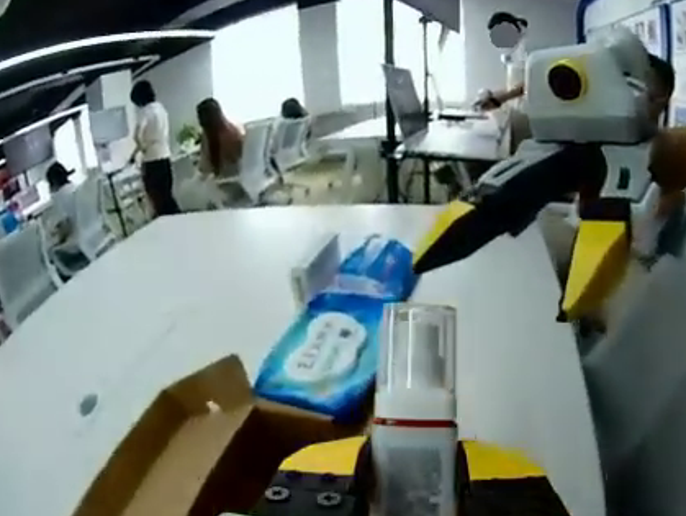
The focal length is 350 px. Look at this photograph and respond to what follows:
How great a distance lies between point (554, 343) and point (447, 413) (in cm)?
33.4

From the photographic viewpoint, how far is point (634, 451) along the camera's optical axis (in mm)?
191

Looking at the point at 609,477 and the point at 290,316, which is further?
the point at 290,316

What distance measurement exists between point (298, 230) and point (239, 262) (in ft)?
0.554

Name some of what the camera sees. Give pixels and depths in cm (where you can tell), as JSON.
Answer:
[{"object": "white table", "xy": [167, 294], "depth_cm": 57.1}, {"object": "open cardboard box", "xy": [161, 480], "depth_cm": 24.9}, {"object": "blue wipes pack", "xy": [323, 351], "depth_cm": 35.1}, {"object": "clear bottle", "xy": [411, 466]}]

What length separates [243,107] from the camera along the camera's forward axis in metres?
4.654

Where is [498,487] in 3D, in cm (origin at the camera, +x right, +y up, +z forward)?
(3.7, -5.9, 6.7)

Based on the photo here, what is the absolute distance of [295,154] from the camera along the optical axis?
10.589 feet

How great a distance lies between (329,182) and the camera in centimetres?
364.0

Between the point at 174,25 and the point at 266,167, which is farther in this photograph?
the point at 174,25

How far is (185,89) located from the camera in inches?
185.63

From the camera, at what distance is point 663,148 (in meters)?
0.160

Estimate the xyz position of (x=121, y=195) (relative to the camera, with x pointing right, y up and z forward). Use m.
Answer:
(-2.778, 0.780, 3.607)

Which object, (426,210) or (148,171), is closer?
(426,210)

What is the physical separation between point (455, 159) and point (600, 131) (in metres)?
0.745

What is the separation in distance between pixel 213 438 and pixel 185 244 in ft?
2.126

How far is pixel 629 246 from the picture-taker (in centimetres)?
11.7

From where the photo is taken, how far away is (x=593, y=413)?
0.809ft
